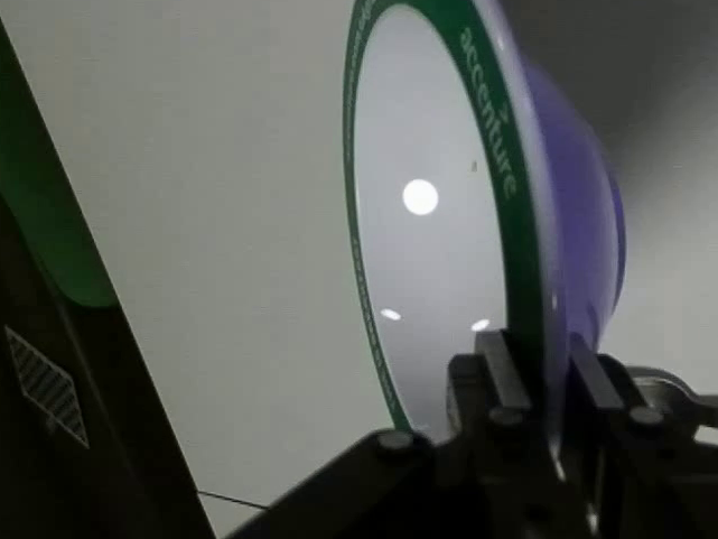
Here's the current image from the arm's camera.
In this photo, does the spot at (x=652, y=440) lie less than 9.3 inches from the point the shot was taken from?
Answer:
Yes
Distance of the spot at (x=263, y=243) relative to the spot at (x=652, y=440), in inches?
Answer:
16.7
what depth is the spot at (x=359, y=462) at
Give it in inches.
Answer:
4.6
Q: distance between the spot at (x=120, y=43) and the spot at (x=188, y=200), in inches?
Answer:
4.6
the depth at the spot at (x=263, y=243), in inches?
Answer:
20.7
